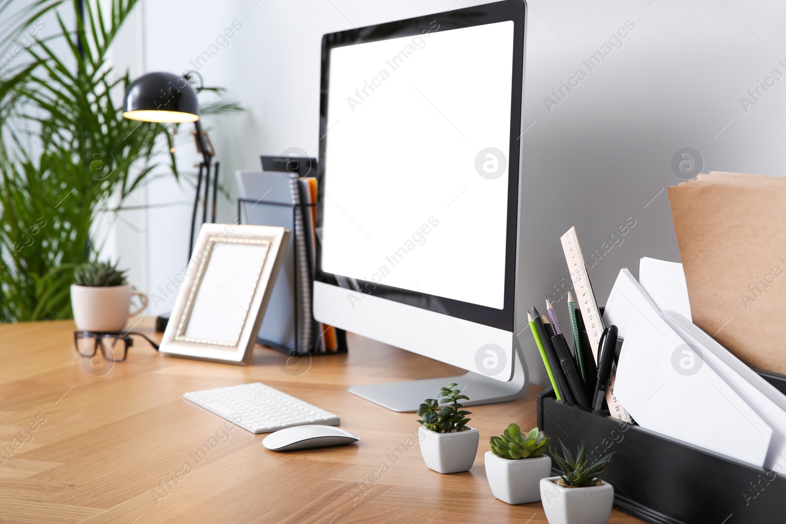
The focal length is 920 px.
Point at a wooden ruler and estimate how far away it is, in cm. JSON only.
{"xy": [589, 313], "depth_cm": 93.7}
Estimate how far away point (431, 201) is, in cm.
111.3
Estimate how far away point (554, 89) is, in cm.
121.3
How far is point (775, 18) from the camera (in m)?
0.980
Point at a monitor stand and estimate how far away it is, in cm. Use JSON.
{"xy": [432, 386], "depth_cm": 120.3}
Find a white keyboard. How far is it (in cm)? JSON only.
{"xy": [260, 407], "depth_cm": 109.8}
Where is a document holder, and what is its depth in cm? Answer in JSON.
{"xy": [295, 290], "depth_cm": 138.2}
